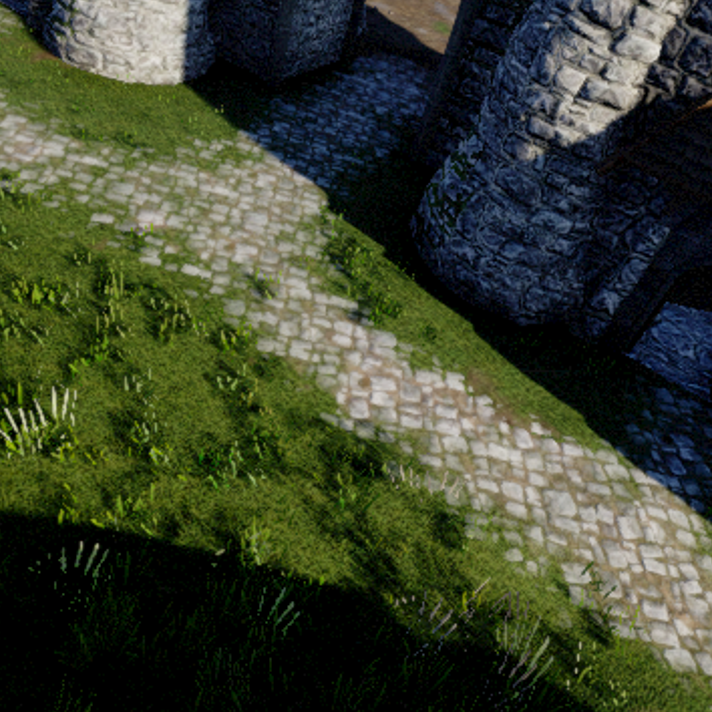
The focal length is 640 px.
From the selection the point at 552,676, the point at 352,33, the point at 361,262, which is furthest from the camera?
the point at 352,33

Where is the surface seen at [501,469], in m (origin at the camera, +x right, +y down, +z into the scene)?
(2.28, 1.68, 10.42)

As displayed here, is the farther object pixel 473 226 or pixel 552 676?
pixel 473 226

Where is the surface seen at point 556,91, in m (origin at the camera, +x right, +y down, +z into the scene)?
(3.43, -4.53, 10.34)

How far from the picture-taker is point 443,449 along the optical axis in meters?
10.4

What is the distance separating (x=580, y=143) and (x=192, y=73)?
11.1 metres

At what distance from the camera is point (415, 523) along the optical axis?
9.41 metres

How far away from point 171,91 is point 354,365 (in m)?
9.87

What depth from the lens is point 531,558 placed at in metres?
9.44

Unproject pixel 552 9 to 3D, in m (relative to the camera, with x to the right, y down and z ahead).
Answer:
(3.27, -5.76, 9.82)

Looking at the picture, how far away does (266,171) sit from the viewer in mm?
14556

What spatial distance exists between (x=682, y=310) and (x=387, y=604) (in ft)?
34.2

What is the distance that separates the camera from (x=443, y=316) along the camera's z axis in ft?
41.3

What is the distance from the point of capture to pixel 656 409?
40.3ft

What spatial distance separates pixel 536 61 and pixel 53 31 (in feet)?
41.2

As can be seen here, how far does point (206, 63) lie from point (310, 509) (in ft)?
44.2

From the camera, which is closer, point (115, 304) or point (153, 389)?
point (153, 389)

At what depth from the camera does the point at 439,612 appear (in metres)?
8.64

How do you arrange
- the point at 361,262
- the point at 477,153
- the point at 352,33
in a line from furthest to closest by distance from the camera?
the point at 352,33, the point at 361,262, the point at 477,153

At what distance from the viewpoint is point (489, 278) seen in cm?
1266

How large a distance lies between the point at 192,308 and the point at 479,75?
9.04 meters

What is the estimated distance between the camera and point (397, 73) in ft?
69.0

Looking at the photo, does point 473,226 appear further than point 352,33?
No
